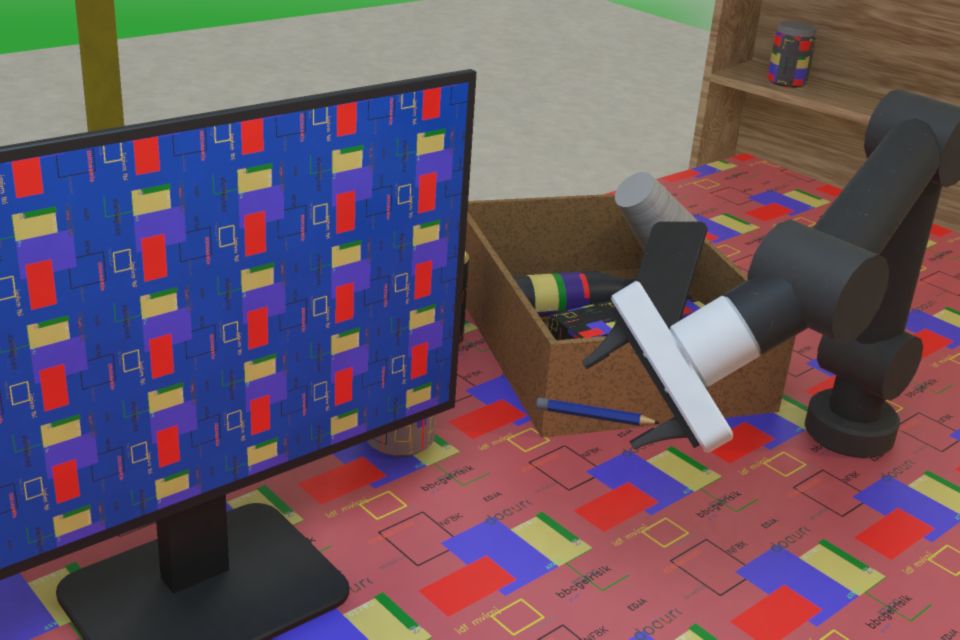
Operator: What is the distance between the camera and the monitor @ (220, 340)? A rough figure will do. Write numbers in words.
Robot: thirty-seven inches
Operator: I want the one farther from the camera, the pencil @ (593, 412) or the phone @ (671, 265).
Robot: the phone
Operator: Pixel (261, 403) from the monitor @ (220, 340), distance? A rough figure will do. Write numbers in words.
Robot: three inches
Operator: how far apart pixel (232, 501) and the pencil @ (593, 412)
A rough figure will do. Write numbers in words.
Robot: sixteen inches
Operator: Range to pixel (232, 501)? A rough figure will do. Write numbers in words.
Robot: forty-six inches
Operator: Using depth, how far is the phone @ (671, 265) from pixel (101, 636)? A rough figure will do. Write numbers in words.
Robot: thirty inches
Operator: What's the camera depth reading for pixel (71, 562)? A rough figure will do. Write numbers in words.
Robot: forty-two inches
